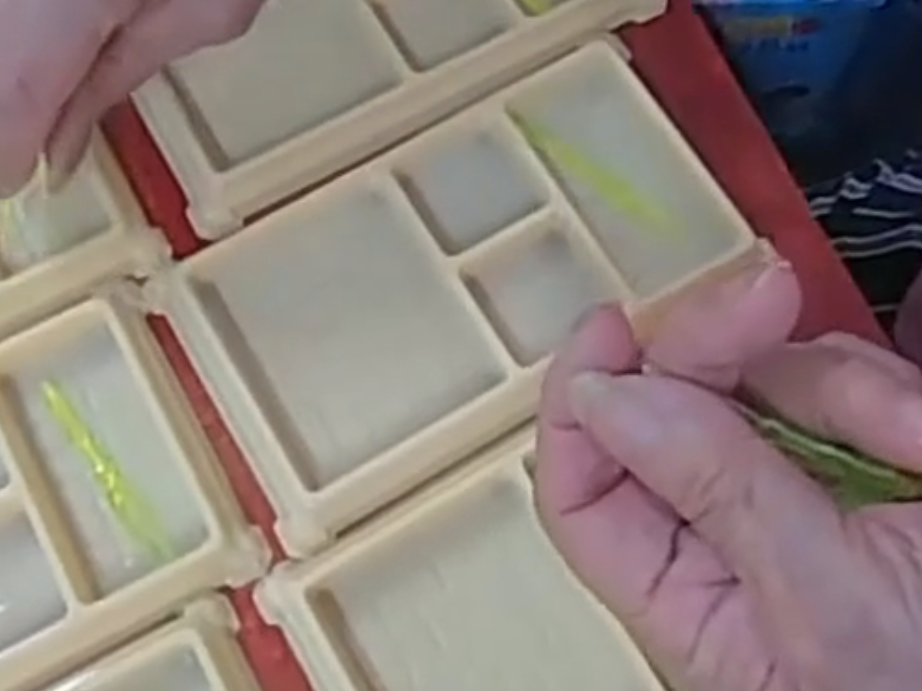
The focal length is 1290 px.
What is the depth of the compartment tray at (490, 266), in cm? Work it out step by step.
Opposite edges: (224, 419), (681, 135)
Physical size ≈ 13.3 cm
Size in the image = √((681 − 224)² + (419 − 135)²) = 538 px
Depth = focal length × physical size / size in the image = 1290 × 13.3 / 538 = 31.9 cm
